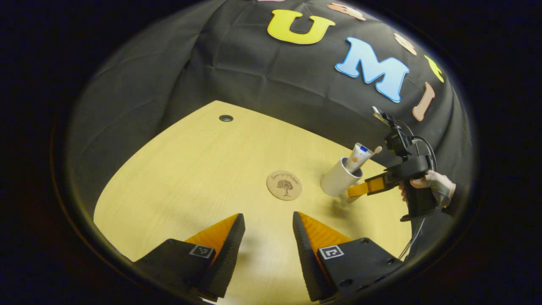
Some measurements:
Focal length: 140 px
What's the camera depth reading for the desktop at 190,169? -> 26.8 cm.
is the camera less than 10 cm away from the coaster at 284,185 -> No.
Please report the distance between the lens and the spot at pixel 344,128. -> 68.5 cm.
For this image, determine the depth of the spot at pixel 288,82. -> 63.7 cm.
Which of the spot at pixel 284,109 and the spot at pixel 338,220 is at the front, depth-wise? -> The spot at pixel 338,220.
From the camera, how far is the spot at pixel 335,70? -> 52.7 cm.
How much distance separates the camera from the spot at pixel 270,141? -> 48.0 cm.
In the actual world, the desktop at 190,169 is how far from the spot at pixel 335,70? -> 80.7 cm.
